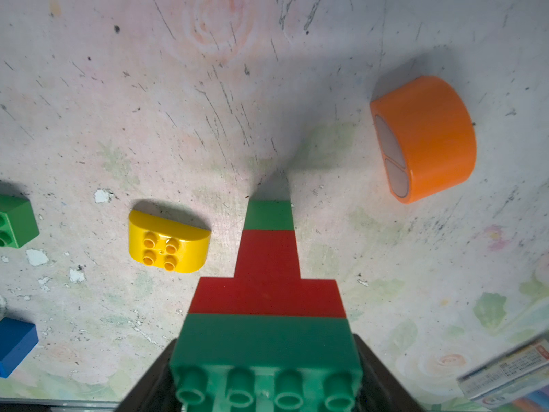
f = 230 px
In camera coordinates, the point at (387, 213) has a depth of 18.4 cm.
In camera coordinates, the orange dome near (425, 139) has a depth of 12.5 cm.
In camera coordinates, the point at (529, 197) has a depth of 18.1 cm.
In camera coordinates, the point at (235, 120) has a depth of 15.2 cm.
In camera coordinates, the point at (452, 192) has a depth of 17.7 cm.
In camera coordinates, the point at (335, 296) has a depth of 9.7 cm.
